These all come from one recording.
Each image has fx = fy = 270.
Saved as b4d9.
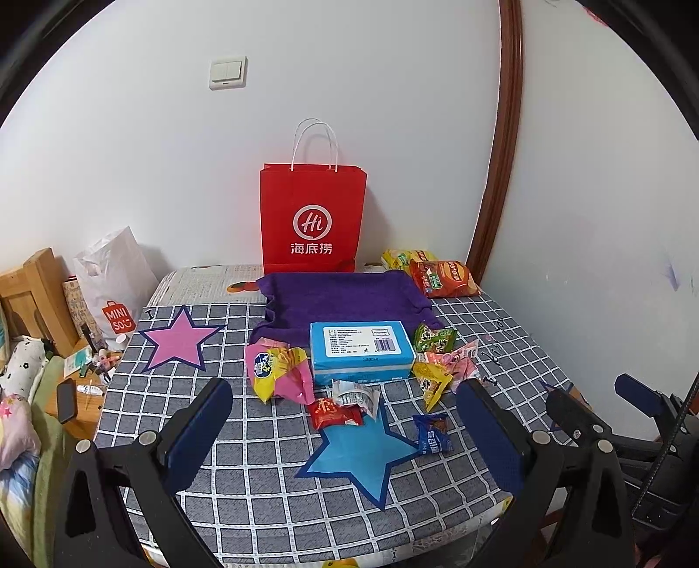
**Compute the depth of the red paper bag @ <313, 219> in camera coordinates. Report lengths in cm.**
about 56.6 centimeters

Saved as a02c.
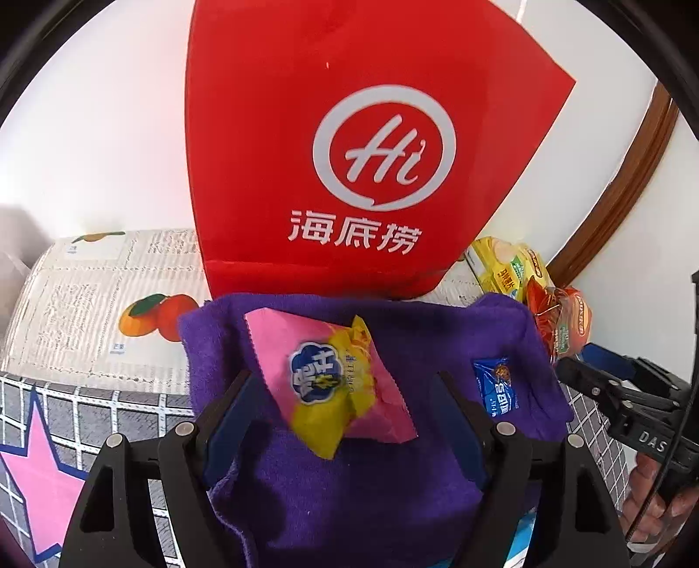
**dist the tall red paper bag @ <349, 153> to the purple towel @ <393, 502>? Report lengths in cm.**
about 23.3 centimeters

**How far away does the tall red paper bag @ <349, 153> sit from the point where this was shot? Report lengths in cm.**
about 13.1 centimeters

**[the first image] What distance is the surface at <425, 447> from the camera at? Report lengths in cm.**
about 30.9 centimeters

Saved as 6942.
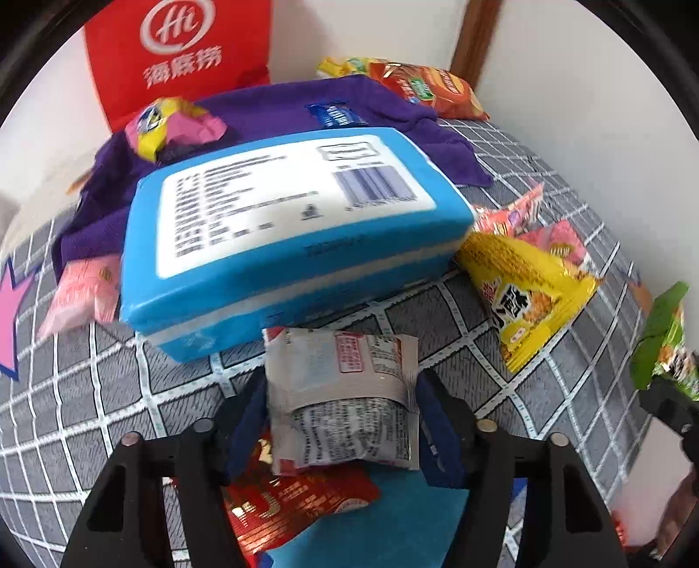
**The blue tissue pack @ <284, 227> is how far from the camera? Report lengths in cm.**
about 9.0 centimeters

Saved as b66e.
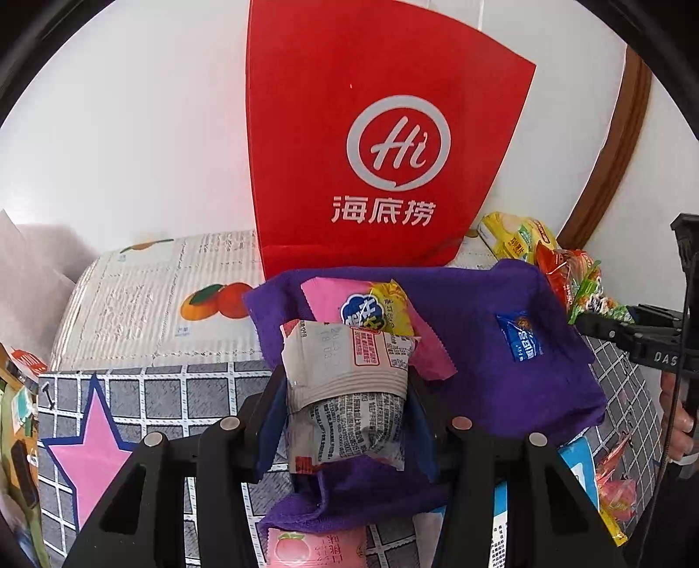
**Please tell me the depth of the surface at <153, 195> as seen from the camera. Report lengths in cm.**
about 25.2 centimeters

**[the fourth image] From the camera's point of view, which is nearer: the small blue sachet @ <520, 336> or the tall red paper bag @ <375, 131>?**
the tall red paper bag

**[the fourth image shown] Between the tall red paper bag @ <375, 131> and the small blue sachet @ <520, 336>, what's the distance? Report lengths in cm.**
about 25.0 centimeters

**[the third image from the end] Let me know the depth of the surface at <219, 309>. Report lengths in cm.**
about 17.9 centimeters

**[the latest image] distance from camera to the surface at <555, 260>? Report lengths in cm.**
about 28.9 centimeters

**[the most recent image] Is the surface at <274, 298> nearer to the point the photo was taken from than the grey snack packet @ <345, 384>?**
no

